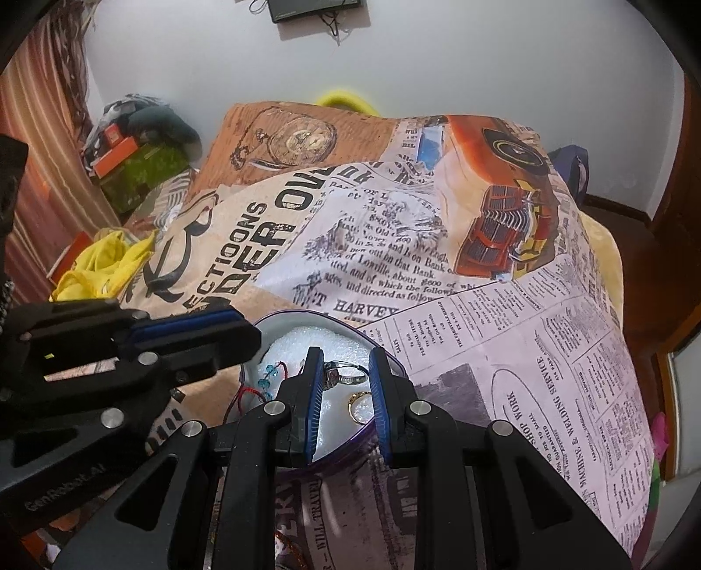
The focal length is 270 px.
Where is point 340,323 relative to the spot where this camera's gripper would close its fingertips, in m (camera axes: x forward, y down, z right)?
(0.025, -0.017, -0.002)

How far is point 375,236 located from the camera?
23.0cm

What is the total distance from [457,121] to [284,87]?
3.215ft

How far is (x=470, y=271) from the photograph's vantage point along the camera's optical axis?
0.213m

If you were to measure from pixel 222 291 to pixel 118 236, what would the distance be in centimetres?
58.3

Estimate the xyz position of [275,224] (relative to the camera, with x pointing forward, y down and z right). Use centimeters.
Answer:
(25.8, -6.5, -6.6)

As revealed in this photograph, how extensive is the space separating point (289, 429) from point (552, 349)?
0.171 metres

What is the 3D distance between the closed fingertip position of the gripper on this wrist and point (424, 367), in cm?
5.7

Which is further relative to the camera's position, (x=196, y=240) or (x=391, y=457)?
(x=196, y=240)

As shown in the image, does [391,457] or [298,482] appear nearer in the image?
[391,457]

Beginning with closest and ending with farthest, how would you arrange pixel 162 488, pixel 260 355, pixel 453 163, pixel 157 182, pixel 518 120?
pixel 162 488
pixel 260 355
pixel 453 163
pixel 518 120
pixel 157 182

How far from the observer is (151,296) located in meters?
0.220

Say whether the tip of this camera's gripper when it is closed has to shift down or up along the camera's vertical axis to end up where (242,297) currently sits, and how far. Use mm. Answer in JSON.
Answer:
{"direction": "up", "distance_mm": 31}

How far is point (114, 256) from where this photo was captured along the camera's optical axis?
1.586 feet

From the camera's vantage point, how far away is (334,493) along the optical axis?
114mm

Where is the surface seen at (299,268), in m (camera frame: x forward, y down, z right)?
(0.204, -0.016, -0.033)

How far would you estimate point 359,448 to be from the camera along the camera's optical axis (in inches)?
4.68

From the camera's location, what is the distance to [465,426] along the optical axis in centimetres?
7.0

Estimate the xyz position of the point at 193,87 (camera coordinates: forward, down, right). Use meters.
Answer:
(1.028, -1.132, -0.830)

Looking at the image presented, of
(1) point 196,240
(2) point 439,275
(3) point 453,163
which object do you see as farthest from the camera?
(3) point 453,163

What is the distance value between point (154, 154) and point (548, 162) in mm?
1758

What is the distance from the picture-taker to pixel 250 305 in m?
0.195

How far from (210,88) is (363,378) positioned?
1.629m

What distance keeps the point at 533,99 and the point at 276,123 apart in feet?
3.913

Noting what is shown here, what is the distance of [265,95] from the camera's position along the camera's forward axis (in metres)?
1.075

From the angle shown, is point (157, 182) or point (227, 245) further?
point (157, 182)

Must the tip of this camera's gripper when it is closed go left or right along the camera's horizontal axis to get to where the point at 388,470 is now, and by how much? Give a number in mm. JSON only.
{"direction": "right", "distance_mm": 23}
